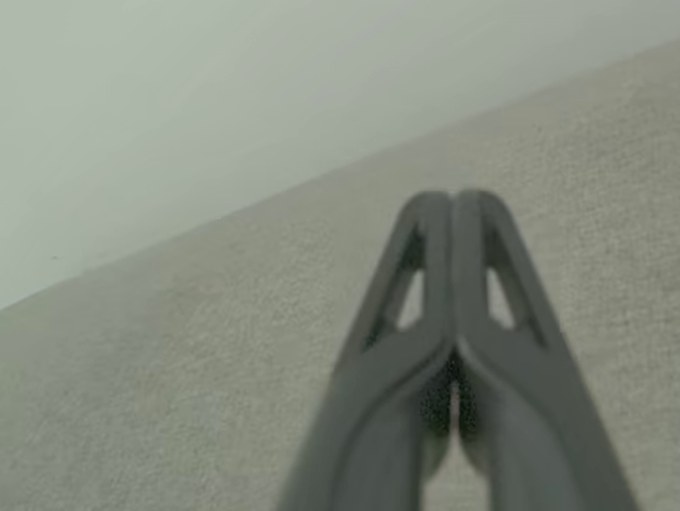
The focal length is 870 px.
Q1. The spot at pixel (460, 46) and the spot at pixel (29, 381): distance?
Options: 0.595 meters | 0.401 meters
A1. 0.401 meters

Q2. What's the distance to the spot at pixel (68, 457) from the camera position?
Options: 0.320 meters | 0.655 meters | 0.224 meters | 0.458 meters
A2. 0.458 meters

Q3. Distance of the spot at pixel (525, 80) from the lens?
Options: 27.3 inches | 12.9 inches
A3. 27.3 inches

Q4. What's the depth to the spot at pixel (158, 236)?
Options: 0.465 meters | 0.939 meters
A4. 0.939 meters

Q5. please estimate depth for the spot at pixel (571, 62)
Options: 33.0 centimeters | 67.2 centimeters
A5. 67.2 centimeters

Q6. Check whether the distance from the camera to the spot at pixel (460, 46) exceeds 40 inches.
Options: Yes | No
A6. No

